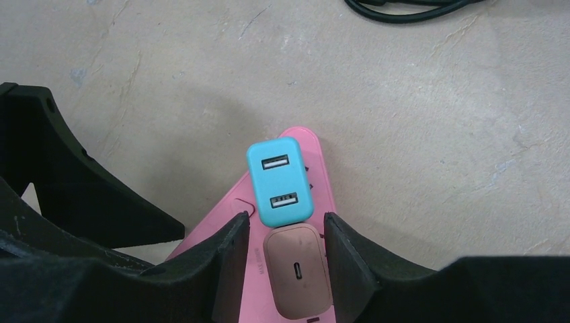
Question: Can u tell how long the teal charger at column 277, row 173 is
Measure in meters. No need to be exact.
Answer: 0.04 meters.

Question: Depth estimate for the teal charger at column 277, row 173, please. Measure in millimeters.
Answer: 132 millimeters.

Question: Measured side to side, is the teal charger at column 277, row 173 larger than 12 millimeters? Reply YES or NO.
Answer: YES.

